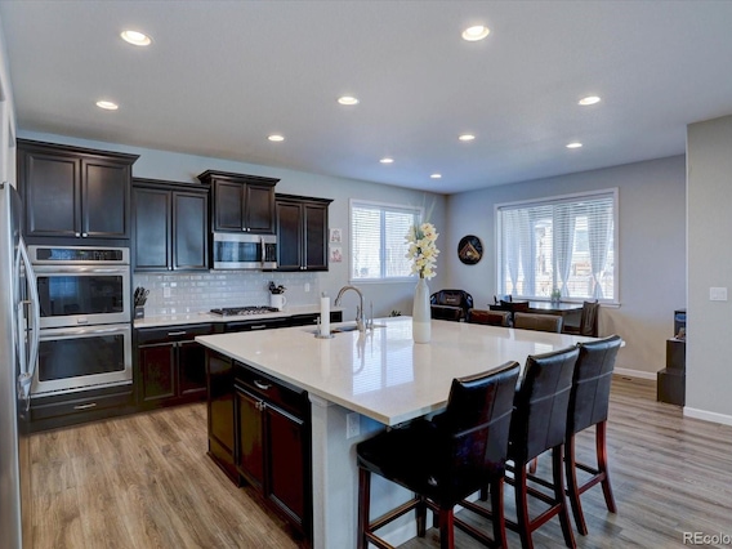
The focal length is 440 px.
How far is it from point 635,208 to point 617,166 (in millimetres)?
587

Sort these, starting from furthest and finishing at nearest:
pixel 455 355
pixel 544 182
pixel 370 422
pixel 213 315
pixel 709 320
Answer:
pixel 544 182 > pixel 213 315 > pixel 709 320 > pixel 455 355 > pixel 370 422

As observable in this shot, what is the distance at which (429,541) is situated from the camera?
7.43ft

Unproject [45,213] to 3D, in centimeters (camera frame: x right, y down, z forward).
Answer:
(-273, -52, 365)

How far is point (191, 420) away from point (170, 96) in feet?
9.15

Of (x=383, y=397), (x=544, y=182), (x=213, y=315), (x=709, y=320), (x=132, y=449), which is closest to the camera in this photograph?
(x=383, y=397)

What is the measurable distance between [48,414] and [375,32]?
3.94 m

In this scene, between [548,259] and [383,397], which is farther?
[548,259]

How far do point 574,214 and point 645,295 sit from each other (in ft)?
4.57

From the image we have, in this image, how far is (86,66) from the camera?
272 centimetres

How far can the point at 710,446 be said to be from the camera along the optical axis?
11.3 ft

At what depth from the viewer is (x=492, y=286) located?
7.12 meters

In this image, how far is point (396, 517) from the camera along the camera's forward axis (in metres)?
2.07

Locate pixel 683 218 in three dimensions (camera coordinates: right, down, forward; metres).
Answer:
(3.71, -0.66, 5.22)

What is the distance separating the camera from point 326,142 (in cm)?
448

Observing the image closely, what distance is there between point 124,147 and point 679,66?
4.87m

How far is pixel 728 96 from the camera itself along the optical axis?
339 centimetres

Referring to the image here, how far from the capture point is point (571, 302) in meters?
6.17

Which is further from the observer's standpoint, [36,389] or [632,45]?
[36,389]

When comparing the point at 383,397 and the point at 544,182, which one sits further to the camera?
the point at 544,182

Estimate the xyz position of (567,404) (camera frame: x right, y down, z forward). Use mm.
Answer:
(1021, 657, 2245)

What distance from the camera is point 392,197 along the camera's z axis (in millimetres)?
7061

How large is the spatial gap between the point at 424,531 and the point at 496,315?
2.07 metres
